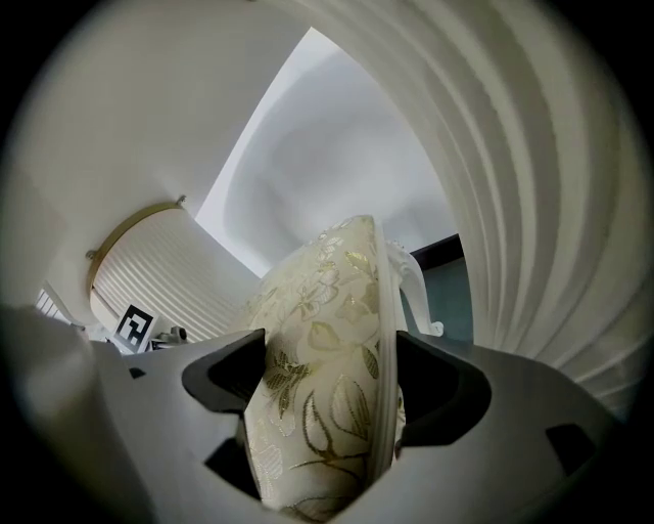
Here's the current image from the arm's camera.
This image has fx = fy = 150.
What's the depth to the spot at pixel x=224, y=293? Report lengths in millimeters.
about 368 millimeters
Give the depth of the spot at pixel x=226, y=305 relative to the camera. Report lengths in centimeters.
about 36.4 centimeters
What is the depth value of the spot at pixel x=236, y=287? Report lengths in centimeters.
about 39.3 centimeters
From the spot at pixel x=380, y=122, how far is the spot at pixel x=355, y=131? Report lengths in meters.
about 0.067 meters
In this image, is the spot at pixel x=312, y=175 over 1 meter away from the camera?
no
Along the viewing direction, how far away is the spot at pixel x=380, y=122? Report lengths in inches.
about 11.4 inches
